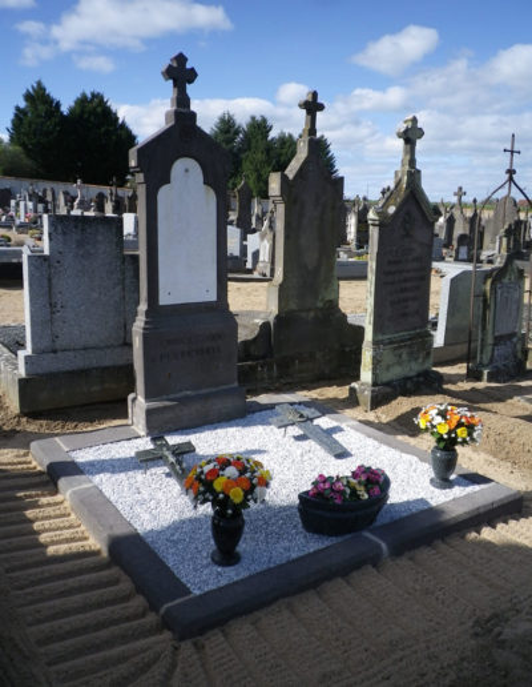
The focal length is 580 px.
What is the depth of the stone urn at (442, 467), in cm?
503.9
